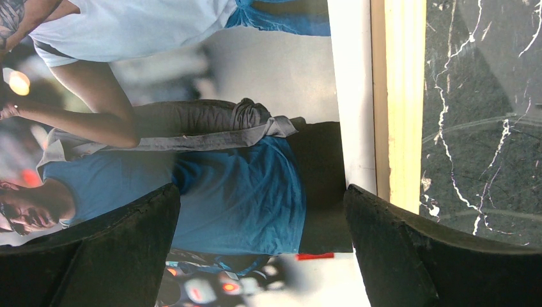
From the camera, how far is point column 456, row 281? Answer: 6.3 cm
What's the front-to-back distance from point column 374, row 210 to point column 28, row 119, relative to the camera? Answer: 2.1 cm
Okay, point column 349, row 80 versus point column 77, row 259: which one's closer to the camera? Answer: point column 77, row 259
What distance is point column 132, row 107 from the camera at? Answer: 12.9 cm
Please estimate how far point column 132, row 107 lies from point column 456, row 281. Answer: 13.5 cm
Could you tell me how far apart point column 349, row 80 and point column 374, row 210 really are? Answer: 5.7 cm
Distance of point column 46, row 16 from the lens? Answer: 11.0 cm
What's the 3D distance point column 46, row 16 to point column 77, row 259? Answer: 10.1 cm
